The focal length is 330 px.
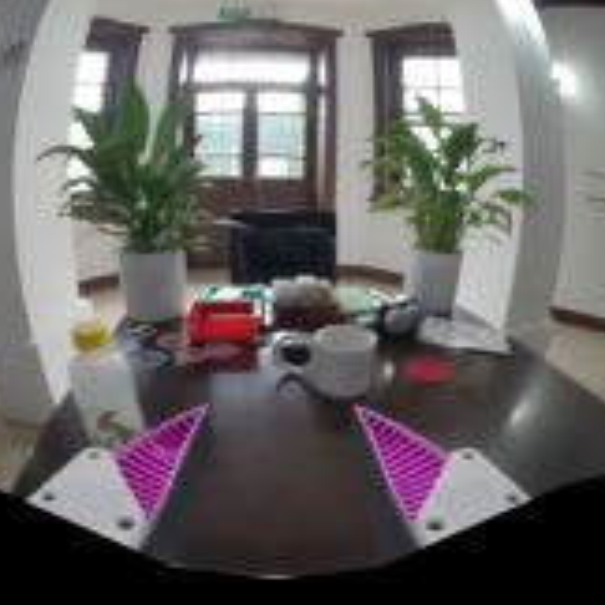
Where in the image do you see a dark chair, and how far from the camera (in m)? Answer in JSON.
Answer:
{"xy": [281, 244], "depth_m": 1.166}

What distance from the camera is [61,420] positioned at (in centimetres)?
33.8

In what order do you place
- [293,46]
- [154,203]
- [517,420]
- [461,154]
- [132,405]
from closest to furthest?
[132,405]
[517,420]
[154,203]
[461,154]
[293,46]

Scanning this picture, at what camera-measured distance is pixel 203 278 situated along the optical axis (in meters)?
3.557

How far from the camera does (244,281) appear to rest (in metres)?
1.195

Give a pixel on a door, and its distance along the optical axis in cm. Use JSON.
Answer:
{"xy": [252, 121], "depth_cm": 335.6}

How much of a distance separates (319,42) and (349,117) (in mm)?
1050

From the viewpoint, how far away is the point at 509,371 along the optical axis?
0.516 meters

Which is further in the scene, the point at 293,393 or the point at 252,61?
the point at 252,61

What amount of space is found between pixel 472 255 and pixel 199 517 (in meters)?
1.582

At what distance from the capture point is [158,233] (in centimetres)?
64.1

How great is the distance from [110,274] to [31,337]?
250.5 centimetres

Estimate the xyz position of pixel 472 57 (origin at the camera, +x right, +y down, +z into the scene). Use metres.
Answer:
(0.894, -1.193, 1.101)

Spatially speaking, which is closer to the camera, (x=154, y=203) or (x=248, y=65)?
(x=154, y=203)

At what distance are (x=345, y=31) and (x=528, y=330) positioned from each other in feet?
11.881

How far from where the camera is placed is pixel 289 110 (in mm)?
3395

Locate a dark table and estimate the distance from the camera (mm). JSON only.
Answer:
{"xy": [278, 509], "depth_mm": 275}

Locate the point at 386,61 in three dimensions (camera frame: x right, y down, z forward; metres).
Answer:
(1.036, -2.730, 2.903)

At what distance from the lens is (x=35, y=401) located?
1.106m

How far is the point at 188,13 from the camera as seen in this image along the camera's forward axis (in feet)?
7.727
